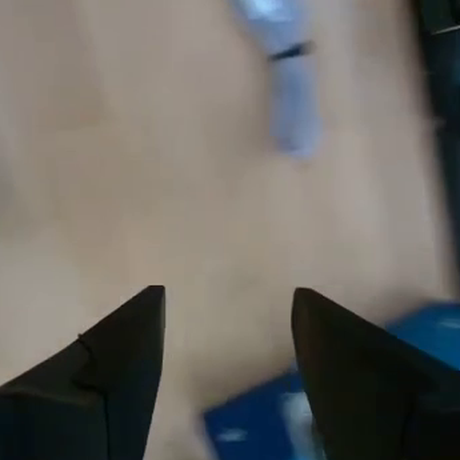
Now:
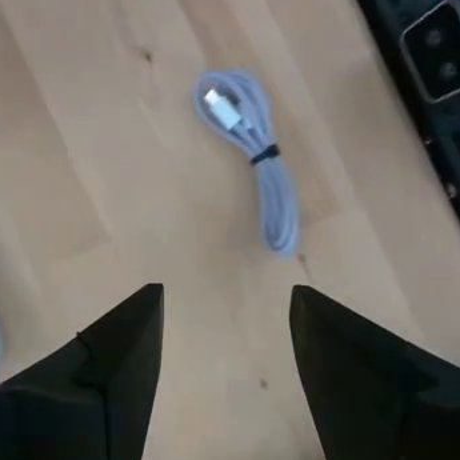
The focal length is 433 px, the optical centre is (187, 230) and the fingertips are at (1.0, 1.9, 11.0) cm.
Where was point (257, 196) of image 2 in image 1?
[272, 94]
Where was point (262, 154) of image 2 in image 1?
[286, 51]
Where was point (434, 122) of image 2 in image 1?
[435, 53]
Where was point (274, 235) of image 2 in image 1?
[284, 136]
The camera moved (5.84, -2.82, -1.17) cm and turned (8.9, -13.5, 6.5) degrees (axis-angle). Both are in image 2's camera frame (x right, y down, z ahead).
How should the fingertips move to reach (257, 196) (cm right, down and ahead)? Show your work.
In image 1: (272, 94)
Lens distortion: small
With the camera's turn undone = (272, 94) rotated by (-8.9, 13.5, -6.5) degrees = (366, 143)
Shift in x = 366 - 257 = 109 px
Pixels from centre = 366 - 187 = 179 px
Depth = (focal length * move right - pixels from centre * move ahead) / shift = (433 * 5.84 - 179 * (-1.17)) / 109 = (2528.72 - (-209.43)) / 109 = 2738.15 / 109 = 25.1 cm
Right of the camera = (x - centre x) * depth / focal length = (257 - 187) * 25.1 / 433 = 4.1 cm
Down from the camera = (y - centre y) * depth / focal length = (196 - 230) * 25.1 / 433 = -2.0 cm
Offset = (right, down, depth) - fingertips = (4.1, -2.0, 25.1) - (1.0, 1.9, 11.0) = (3.1, -3.9, 14.1) cm
If I closed now, would that point be between the fingertips? no
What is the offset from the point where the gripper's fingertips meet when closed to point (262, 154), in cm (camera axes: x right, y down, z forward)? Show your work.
In image 1: (286, 51)
Lens distortion: small
With the camera's turn undone = (286, 51) rotated by (-8.9, 13.5, -6.5) degrees = (374, 99)
Shift in x = 374 - 262 = 112 px
Pixels from centre = 374 - 187 = 187 px
Depth = (focal length * move right - pixels from centre * move ahead) / shift = (433 * 5.84 - 187 * (-1.17)) / 112 = (2528.72 - (-218.79)) / 112 = 2747.51 / 112 = 24.5 cm
Right of the camera = (x - centre x) * depth / focal length = (262 - 187) * 24.5 / 433 = 4.2 cm
Down from the camera = (y - centre y) * depth / focal length = (154 - 230) * 24.5 / 433 = -4.3 cm
Offset = (right, down, depth) - fingertips = (4.2, -4.3, 24.5) - (1.0, 1.9, 11.0) = (3.2, -6.2, 13.5) cm
If I closed now, would that point be between the fingertips? no
